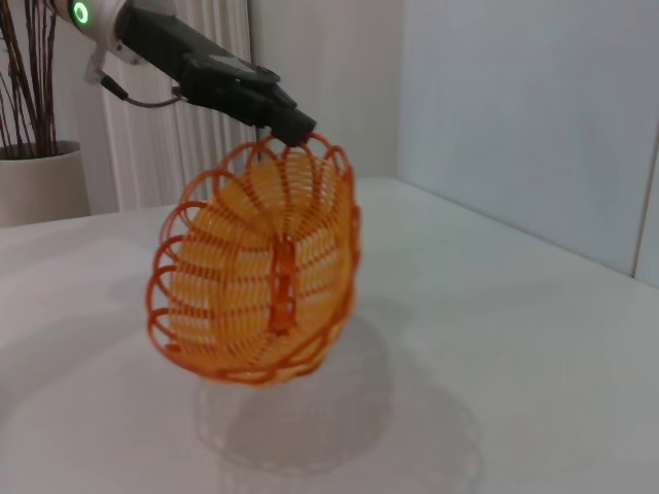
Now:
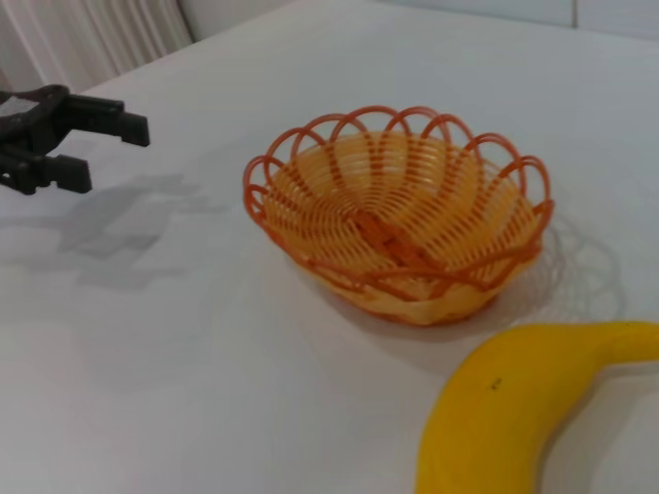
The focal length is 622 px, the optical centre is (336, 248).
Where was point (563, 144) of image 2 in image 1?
[610, 388]
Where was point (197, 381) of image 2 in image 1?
out of view
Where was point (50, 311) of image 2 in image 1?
[85, 410]
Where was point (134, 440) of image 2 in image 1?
out of view
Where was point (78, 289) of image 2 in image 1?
[117, 396]
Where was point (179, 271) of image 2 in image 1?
[218, 405]
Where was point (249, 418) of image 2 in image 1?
out of view
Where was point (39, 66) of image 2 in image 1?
[120, 166]
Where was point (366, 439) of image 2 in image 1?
out of view
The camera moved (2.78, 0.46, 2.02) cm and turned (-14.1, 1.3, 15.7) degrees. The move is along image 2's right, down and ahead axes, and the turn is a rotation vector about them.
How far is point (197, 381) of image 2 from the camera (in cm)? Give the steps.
Match in image 1: out of view, so can't triangulate
Depth ≈ 28.4 cm
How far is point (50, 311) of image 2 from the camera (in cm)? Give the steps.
Match in image 1: (85, 410)
Lens distortion: small
Without the rotation = (85, 410) rotated by (14.1, -1.3, -15.7) degrees = (111, 317)
Shift in x = 111 − 50 = 61 px
Pixels from centre = 111 − 336 = -225 px
Depth = (focal length × move right − pixels from centre × move ahead) ÷ shift = (622 × 2.78 − (-225) × 2.02) ÷ 61 = (1729.16 − (-454.5)) ÷ 61 = 2183.66 ÷ 61 = 35.8 cm
